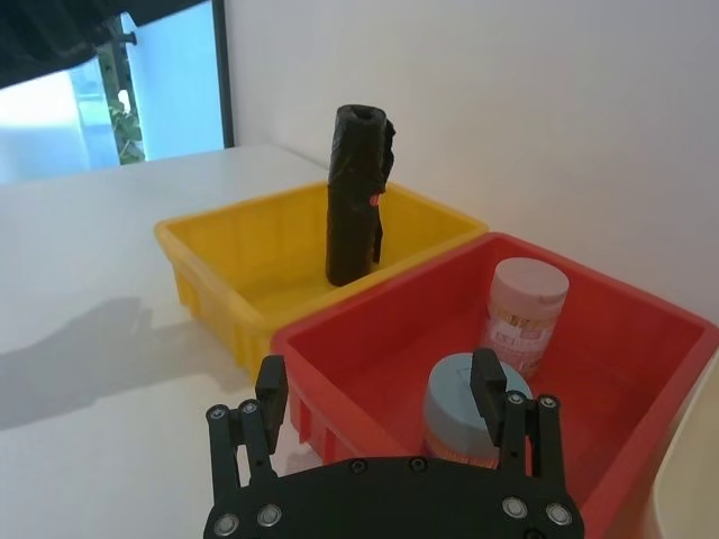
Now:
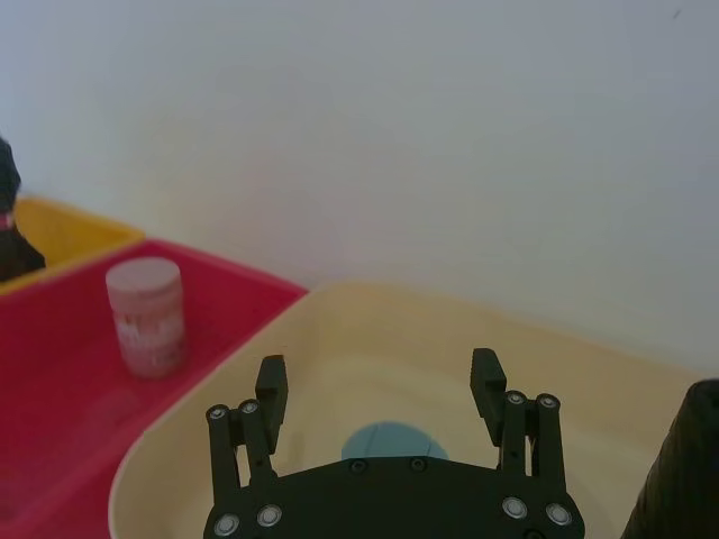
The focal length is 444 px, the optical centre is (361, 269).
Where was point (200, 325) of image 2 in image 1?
hidden
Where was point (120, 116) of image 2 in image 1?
[449, 99]
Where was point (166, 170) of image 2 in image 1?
[489, 158]
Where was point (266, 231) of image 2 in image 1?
[604, 238]
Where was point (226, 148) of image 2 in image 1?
[579, 142]
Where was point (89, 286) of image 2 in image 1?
[450, 275]
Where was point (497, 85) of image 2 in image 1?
out of view
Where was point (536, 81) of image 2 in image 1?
out of view
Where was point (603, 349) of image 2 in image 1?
out of view
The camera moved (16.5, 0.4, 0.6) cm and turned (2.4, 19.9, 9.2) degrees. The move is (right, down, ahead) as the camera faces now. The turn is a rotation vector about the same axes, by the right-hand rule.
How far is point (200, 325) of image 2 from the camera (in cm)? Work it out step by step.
Match in image 1: hidden, so can't triangulate
Depth ~ 39.2 cm
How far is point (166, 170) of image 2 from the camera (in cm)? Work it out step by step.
Match in image 1: (489, 158)
Lens distortion: small
Without the rotation = (489, 158) rotated by (-2.4, -19.9, -9.2) degrees = (315, 175)
Shift in x = 315 - 166 = 149 px
Pixels from centre = 315 - 361 = -46 px
Depth = (focal length * move right - pixels from centre * move ahead) / shift = (444 * 16.5 - (-46) * 0.6) / 149 = (7326 - (-27.6)) / 149 = 7353.6 / 149 = 49.4 cm
